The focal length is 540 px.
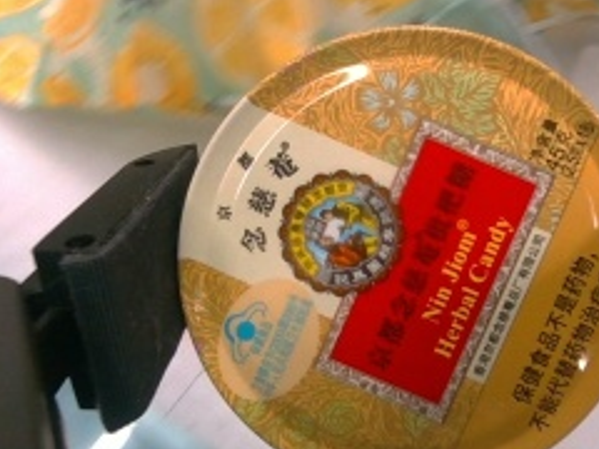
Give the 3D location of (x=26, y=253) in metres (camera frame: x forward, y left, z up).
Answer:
(0.255, 0.119, -0.013)

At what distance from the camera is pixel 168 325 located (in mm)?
80

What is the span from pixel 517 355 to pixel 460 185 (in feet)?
0.077

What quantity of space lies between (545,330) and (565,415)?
0.039 feet

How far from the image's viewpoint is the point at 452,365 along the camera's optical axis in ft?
0.228

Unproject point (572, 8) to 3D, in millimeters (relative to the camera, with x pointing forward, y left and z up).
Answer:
(316, -168, 133)

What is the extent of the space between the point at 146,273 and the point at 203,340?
0.012 meters

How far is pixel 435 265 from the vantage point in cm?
6.9

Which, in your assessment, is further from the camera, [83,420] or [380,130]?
[83,420]

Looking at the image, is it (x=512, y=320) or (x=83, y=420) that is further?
(x=83, y=420)

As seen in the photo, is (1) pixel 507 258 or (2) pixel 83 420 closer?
(1) pixel 507 258

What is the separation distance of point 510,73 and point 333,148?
25 millimetres

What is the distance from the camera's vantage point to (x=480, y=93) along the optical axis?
2.69 inches

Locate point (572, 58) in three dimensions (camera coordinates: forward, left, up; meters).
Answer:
(0.305, -0.162, 0.099)

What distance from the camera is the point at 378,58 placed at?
71 millimetres

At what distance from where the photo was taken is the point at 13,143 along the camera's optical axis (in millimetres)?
277

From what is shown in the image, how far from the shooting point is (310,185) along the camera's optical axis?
7.2 cm

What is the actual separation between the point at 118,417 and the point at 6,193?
22.7cm

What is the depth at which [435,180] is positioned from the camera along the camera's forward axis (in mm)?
69

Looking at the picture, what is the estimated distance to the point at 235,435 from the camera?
0.747 ft

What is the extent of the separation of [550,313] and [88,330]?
0.057 meters
